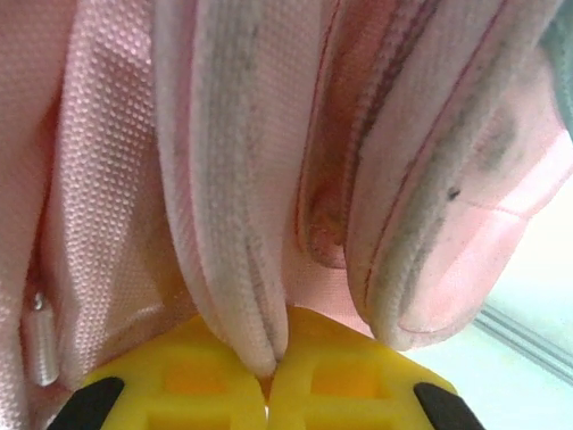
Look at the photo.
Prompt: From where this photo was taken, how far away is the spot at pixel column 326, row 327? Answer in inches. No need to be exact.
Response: Maybe 3 in.

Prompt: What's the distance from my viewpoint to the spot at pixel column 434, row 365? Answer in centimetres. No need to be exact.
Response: I'd say 81 cm.

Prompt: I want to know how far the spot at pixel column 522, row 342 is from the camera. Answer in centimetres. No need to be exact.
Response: Close to 80 cm.

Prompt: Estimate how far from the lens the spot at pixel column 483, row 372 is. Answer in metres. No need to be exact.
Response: Roughly 0.80 m from the viewpoint.

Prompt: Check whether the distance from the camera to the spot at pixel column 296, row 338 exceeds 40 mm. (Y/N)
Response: Y

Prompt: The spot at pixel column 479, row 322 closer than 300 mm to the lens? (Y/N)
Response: N

